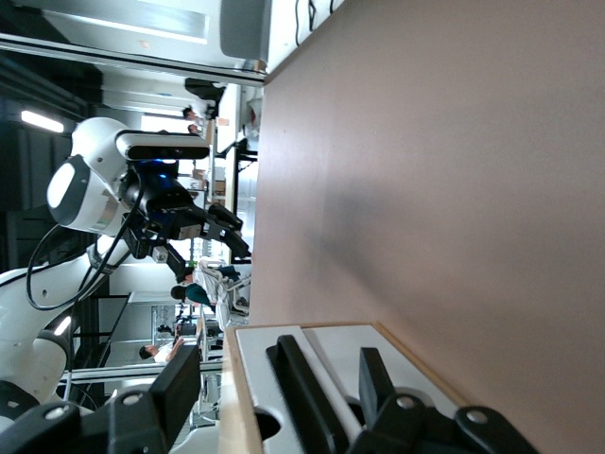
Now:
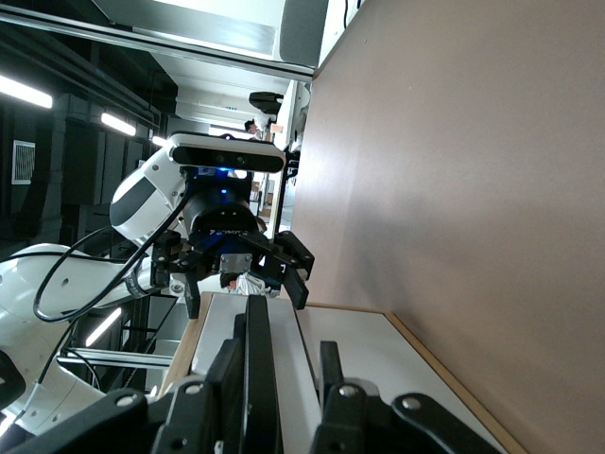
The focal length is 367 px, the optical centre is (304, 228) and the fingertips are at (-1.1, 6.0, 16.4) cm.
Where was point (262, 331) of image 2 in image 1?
[300, 361]
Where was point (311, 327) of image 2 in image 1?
[321, 346]
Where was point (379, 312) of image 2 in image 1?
[367, 323]
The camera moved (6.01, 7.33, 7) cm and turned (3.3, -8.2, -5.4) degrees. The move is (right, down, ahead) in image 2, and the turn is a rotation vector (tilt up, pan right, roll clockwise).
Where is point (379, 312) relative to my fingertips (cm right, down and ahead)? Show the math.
Match in image 1: (367, 323)
Lens distortion: small
Corrected for the turn = (367, 323) rotated by (-3.3, 8.2, 5.4) degrees = (413, 358)
Disparity in y = 358 - 312 = 46 px
Pixels from centre = 358 - 228 = 130 px
Depth = (focal length * move down - pixels from centre * move ahead) / disparity = (367 * 7.33 - 130 * 7) / 46 = (2690.11 - 910) / 46 = 1780.11 / 46 = 38.7 cm
Right of the camera = (x - centre x) * depth / focal length = (379 - 304) * 38.7 / 367 = 7.9 cm
Down from the camera = (y - centre y) * depth / focal length = (312 - 228) * 38.7 / 367 = 8.9 cm
Offset = (right, down, depth) - fingertips = (7.9, 8.9, 38.7) - (-1.1, 6.0, 16.4) = (9.0, 2.9, 22.3) cm
If I closed now, would that point be between the fingertips? no
